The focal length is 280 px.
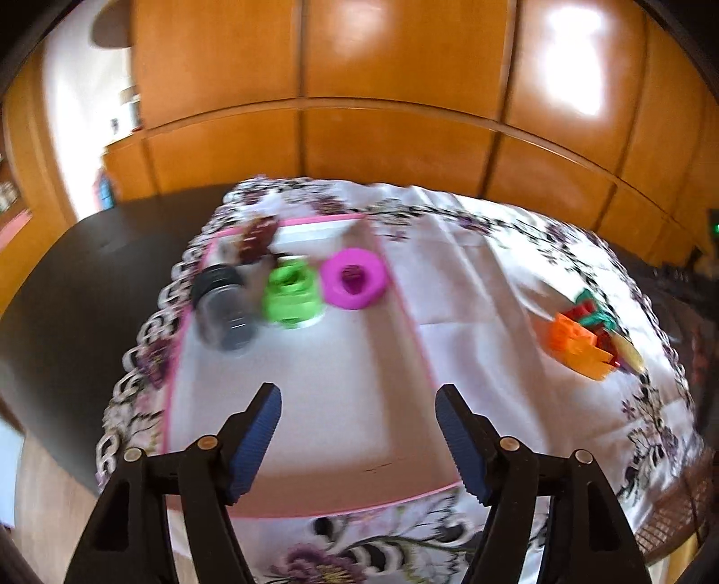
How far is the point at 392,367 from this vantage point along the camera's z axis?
0.220 meters

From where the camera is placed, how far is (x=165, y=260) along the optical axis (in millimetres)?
316

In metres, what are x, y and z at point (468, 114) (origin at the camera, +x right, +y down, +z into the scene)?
(0.212, -0.380, 0.394)

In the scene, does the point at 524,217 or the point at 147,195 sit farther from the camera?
the point at 147,195

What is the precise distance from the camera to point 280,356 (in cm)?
22.2

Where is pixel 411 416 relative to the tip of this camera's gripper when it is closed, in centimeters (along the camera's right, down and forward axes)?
(4.0, 4.1, 6.2)

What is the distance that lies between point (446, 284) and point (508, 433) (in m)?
0.172

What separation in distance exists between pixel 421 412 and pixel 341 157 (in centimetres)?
48.6

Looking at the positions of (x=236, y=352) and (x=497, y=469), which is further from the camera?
(x=236, y=352)

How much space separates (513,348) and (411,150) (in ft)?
1.381

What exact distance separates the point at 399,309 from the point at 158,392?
230 mm

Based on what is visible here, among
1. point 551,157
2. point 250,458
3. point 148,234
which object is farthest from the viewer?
point 551,157

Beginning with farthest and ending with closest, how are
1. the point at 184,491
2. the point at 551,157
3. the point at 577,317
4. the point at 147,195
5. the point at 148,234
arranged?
the point at 147,195 → the point at 551,157 → the point at 148,234 → the point at 577,317 → the point at 184,491

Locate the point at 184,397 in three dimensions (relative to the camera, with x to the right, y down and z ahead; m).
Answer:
(-0.136, 0.066, 0.180)

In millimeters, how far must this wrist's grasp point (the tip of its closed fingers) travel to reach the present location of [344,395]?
77

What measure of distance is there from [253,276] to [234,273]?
6.2cm

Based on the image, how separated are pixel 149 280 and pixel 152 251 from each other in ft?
0.258

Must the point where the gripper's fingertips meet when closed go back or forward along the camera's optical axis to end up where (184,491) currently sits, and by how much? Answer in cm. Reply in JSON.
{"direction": "back", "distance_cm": 8.1}

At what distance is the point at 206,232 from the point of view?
13.81 inches

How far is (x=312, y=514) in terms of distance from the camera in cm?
12.9

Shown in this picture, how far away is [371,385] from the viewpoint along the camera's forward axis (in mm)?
208

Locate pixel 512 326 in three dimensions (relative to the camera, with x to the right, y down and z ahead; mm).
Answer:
(165, 14, 260)

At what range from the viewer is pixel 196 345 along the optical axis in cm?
21.8

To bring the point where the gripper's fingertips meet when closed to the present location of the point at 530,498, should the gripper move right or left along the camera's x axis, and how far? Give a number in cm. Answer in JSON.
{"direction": "right", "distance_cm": 4.4}

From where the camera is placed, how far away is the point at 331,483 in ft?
0.518

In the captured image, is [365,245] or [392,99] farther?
[392,99]

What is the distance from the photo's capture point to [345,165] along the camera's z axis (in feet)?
1.626
